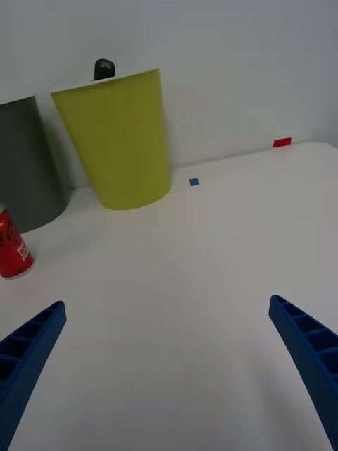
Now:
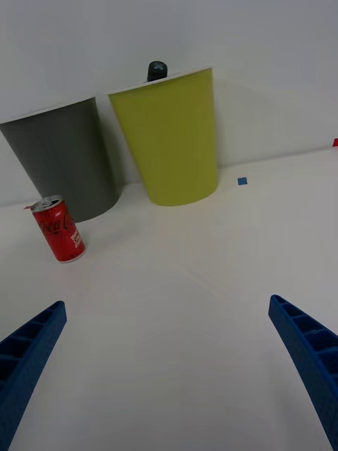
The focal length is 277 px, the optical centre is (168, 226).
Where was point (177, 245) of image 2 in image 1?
[135, 250]
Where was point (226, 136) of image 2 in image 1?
[175, 137]
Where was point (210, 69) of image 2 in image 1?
[158, 70]
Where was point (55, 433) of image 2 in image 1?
out of view
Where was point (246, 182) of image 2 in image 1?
[197, 183]
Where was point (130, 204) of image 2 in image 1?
[81, 209]
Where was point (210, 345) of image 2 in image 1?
[180, 351]
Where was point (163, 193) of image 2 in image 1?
[116, 197]
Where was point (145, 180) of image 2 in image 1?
[96, 183]
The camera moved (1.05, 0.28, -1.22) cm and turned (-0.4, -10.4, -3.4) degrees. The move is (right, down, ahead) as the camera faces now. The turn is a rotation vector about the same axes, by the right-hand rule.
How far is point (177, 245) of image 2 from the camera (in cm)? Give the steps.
In image 1: (135, 250)
Lens distortion: small
Without the rotation = (135, 250) rotated by (0.4, 10.4, 3.4) degrees = (184, 247)
Disparity in x = 184 - 177 = 7 px, too small to triangulate
Depth ≈ 44.2 cm
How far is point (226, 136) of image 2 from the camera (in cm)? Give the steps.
In image 1: (175, 137)
Lens distortion: small
Without the rotation = (175, 137) rotated by (0.4, 10.4, 3.4) degrees = (232, 135)
Disparity in x = 232 - 226 = 6 px, too small to triangulate
Depth ≈ 64.8 cm
